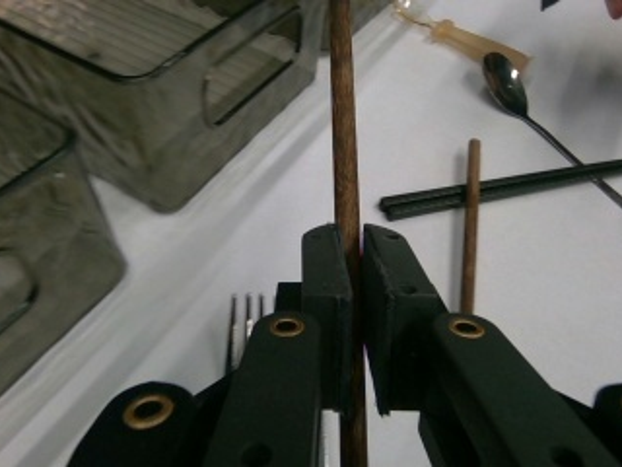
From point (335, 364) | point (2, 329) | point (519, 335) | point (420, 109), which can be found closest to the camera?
point (335, 364)

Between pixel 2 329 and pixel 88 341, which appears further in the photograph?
pixel 88 341

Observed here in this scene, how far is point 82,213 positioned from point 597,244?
24.9cm

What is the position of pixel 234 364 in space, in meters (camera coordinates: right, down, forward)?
(-0.031, 0.052, 0.169)

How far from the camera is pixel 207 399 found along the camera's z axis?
0.062 meters

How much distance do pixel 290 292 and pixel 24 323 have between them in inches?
4.48

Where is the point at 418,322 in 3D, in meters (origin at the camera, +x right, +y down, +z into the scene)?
(0.019, 0.016, 0.076)

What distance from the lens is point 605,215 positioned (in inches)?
9.48

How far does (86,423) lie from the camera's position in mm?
152

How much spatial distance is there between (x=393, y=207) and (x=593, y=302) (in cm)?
10.8

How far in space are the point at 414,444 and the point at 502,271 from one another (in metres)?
0.098

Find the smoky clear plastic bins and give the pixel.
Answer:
(142, 96)

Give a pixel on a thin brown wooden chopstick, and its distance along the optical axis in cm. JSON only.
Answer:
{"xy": [345, 125], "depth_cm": 10.1}

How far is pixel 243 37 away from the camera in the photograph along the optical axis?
0.191 metres

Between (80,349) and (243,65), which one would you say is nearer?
(80,349)

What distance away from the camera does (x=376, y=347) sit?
8.3 centimetres

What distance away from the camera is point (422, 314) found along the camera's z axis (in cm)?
7.6

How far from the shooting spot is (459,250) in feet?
0.708

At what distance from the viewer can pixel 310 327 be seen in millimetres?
68
